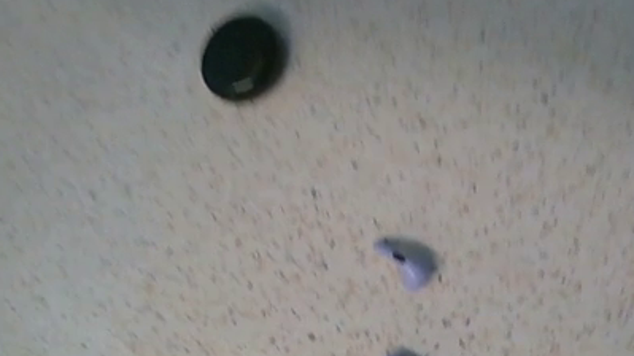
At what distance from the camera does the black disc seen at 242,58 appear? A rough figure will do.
33 centimetres
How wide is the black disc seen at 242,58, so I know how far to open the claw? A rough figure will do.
5 centimetres
